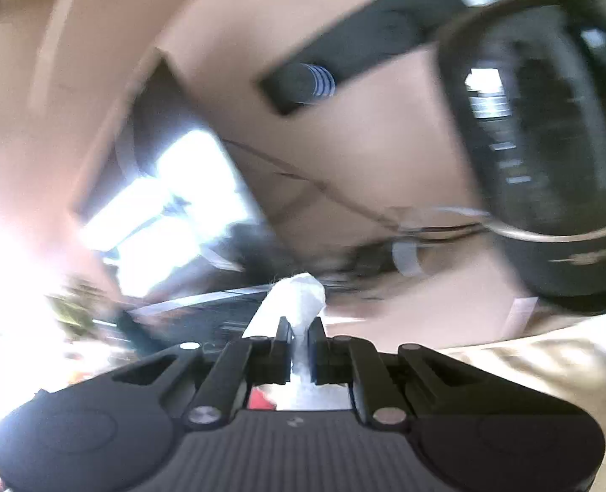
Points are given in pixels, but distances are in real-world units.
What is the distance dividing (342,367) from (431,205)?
0.445m

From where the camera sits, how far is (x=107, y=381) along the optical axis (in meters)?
0.059

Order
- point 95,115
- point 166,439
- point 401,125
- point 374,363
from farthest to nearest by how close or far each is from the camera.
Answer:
point 95,115 > point 401,125 > point 374,363 > point 166,439

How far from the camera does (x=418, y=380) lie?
0.069 meters

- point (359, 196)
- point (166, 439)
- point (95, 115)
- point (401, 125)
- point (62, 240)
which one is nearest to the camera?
point (166, 439)

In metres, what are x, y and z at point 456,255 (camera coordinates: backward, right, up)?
(-0.447, 0.238, -0.014)

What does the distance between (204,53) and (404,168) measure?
397 millimetres

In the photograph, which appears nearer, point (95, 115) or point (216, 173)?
point (216, 173)

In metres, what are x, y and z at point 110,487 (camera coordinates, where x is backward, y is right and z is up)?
(-0.030, -0.029, -0.036)

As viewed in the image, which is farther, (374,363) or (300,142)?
(300,142)

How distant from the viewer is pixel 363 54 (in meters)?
0.367

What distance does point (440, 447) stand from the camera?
43mm

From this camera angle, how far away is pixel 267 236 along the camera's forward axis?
0.449 m

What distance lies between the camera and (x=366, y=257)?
1.757 ft

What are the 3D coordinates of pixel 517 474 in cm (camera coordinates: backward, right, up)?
(-3.2, 3.5, -3.7)

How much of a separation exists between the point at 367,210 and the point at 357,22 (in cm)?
30.9

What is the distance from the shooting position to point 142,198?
0.569 meters

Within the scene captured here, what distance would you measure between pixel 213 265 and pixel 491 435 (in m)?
0.553

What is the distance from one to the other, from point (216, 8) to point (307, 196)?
0.379 metres

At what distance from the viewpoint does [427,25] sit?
30.0 cm

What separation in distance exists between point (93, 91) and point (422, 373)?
0.748 m

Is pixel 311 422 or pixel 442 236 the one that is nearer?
pixel 311 422

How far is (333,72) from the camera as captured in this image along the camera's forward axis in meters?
0.402
